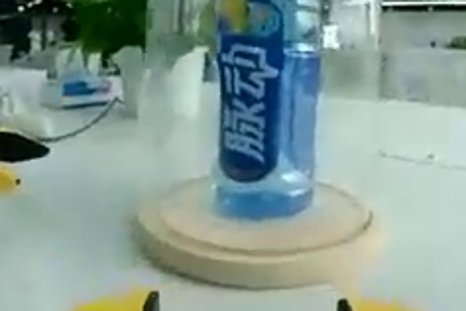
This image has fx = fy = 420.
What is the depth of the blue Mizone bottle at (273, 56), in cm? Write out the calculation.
Actual size ≈ 6.3 cm
Edge pixels: (216, 56), (318, 57)
Apparent size = √((318 - 216)² + (57 - 56)²) = 102 px
Distance = focal length · actual size / apparent size = 420 · 6.3 / 102 = 25.9 cm
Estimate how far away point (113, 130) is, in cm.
61.6
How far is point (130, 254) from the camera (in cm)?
22.7
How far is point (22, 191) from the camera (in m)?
0.317
